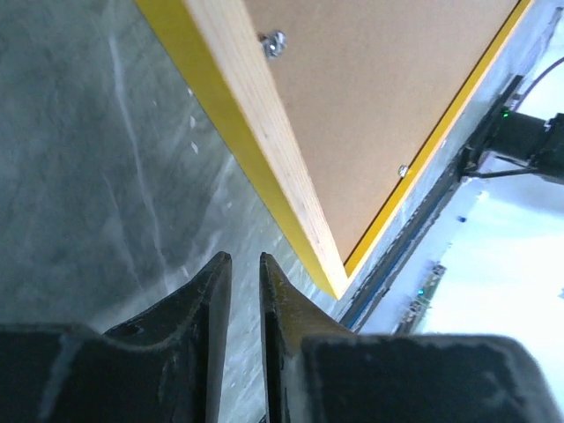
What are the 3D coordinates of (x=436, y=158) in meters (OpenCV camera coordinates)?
(0.166, -0.057, 0.419)

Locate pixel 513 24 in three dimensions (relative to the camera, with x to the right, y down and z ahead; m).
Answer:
(0.206, -0.167, 0.349)

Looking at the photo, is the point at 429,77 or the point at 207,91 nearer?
the point at 207,91

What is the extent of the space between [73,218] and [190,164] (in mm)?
41

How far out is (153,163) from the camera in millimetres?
112

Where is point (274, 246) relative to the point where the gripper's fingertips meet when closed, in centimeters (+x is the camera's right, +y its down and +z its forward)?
(1.1, 0.0, 5.3)

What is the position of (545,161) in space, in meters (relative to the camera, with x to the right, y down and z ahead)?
(0.355, -0.067, 0.529)

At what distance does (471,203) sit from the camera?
974 mm

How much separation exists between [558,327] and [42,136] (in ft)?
6.369

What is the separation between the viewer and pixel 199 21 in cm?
8.1

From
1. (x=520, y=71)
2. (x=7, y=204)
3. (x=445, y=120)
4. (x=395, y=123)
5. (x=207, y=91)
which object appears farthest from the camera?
(x=520, y=71)

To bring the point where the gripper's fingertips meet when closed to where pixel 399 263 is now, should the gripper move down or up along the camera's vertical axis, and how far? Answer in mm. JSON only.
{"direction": "down", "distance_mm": 49}

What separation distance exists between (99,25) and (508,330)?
2.126m

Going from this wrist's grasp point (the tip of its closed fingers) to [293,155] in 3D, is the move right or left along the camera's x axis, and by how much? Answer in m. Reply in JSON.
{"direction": "right", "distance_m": 0.019}

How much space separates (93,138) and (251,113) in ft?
0.139

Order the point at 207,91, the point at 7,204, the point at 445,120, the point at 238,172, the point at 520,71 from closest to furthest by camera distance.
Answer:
the point at 7,204 < the point at 207,91 < the point at 238,172 < the point at 445,120 < the point at 520,71

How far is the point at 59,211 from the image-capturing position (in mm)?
94

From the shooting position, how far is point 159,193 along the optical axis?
0.120m

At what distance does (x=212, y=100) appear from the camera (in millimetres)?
108

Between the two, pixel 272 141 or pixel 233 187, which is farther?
pixel 233 187

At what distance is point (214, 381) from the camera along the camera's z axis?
102mm

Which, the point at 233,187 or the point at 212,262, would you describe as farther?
the point at 233,187

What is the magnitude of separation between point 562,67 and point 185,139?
34.31 inches

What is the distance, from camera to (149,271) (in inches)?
5.20

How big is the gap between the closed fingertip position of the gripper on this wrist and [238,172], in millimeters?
34

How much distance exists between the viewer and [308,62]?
14.1cm

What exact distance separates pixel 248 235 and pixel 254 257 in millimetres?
18
